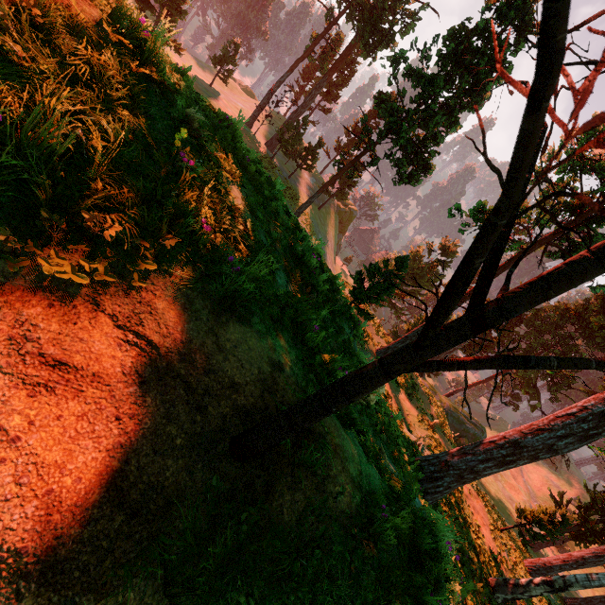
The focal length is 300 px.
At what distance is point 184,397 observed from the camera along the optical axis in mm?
1957

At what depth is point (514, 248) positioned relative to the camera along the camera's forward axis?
15.4 metres

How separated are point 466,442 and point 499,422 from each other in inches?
2169

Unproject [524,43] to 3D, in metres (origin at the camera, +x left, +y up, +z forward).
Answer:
(-13.55, 15.86, 18.48)

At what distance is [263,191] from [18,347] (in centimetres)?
493

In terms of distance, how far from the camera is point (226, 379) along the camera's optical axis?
2.26m

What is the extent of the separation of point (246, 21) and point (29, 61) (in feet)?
313

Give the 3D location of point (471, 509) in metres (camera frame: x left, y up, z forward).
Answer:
(-7.99, -9.78, 14.33)

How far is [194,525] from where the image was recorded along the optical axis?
1.65 m

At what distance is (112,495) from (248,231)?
2910 millimetres

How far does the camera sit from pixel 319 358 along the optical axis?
13.0ft

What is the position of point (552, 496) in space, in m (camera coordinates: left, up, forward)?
(-22.95, -17.83, 27.77)

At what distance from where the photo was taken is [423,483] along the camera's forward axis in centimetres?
975

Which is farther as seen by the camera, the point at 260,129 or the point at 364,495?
the point at 260,129

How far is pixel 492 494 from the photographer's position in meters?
39.5

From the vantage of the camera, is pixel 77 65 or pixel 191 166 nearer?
pixel 77 65

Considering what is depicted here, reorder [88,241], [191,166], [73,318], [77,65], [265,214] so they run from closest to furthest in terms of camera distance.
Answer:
[73,318] < [88,241] < [77,65] < [191,166] < [265,214]

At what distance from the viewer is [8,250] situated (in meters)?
1.48

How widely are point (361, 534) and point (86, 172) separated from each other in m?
3.40

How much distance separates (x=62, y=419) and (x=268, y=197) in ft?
16.5

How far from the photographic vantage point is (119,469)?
1518 mm

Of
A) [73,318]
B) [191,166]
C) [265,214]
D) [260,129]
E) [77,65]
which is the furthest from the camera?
[260,129]

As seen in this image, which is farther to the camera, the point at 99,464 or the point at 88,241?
the point at 88,241
